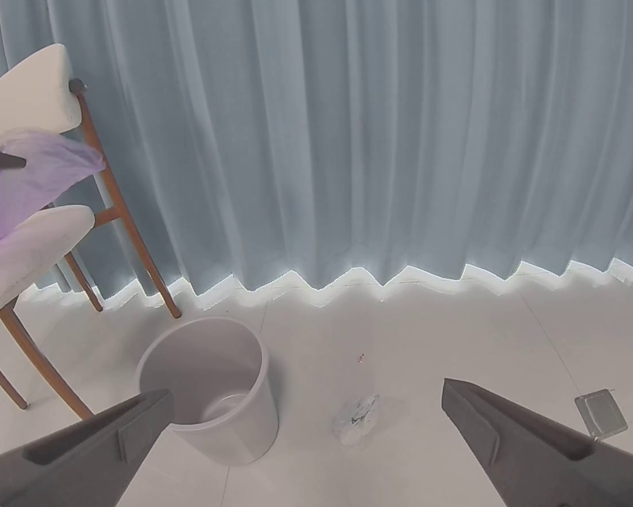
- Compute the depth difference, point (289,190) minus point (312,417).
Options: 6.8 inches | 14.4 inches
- 6.8 inches
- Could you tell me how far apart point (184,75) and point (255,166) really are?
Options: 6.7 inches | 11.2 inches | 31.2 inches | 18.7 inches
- 11.2 inches
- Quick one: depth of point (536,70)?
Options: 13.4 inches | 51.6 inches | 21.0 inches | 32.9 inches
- 21.0 inches
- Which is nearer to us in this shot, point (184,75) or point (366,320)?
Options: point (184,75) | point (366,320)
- point (184,75)
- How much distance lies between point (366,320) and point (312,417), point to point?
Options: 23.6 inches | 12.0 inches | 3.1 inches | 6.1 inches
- 12.0 inches
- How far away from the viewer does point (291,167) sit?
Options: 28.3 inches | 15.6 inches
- 28.3 inches
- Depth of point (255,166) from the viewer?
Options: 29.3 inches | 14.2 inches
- 29.3 inches
